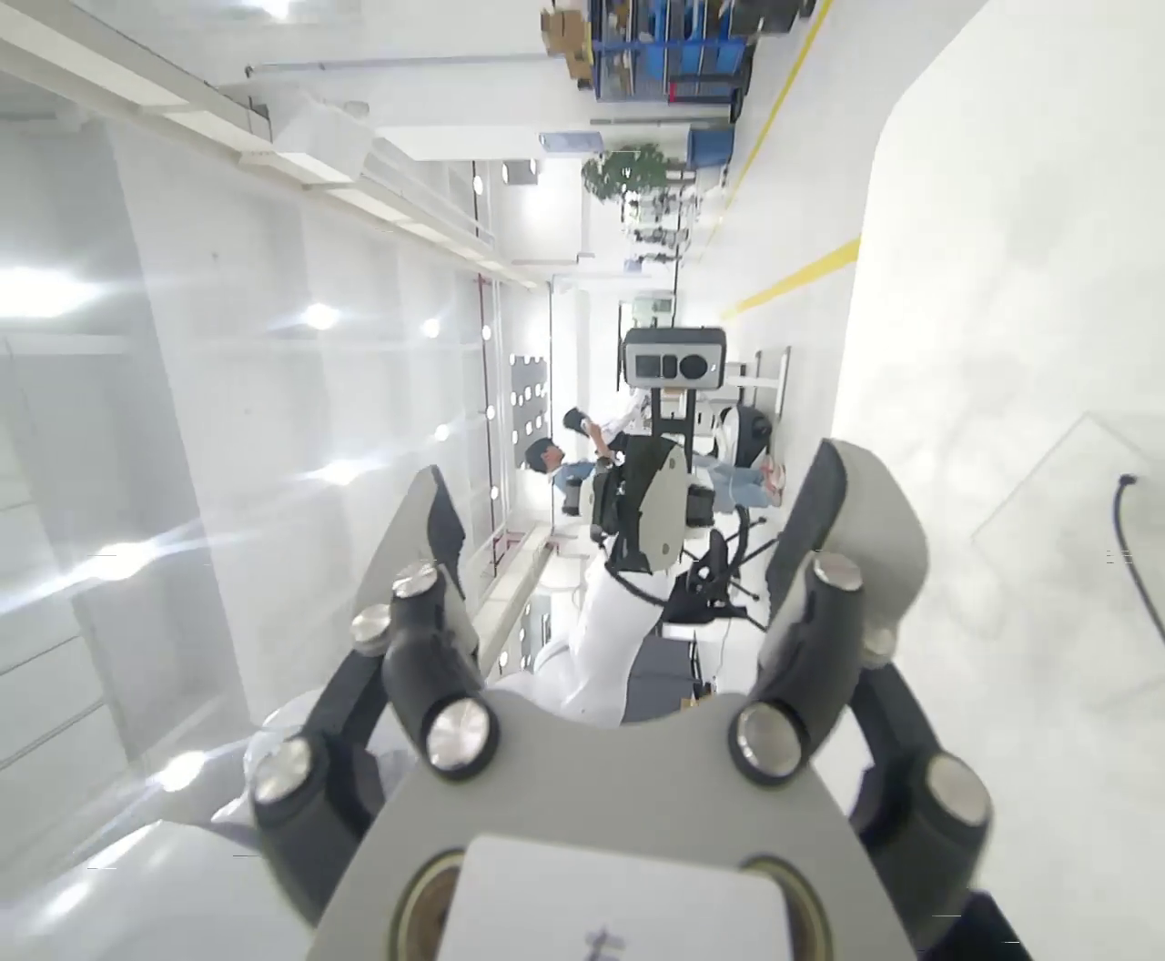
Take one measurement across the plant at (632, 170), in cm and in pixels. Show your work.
Real size ≈ 118.9 cm
Endpoints: (583, 185), (670, 159)
Size in the image = √((670 - 583)² + (185 - 159)²) = 91 px
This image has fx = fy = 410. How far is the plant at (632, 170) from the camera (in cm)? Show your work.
Depth = focal length · real size / size in the image = 410 · 118.9 / 91 = 535.7 cm
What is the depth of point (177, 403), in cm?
343.8
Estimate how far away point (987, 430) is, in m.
0.275
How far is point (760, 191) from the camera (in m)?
3.531
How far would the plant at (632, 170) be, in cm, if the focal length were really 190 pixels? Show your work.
Depth = focal length · real size / size in the image = 190 · 118.9 / 91 = 248.3 cm
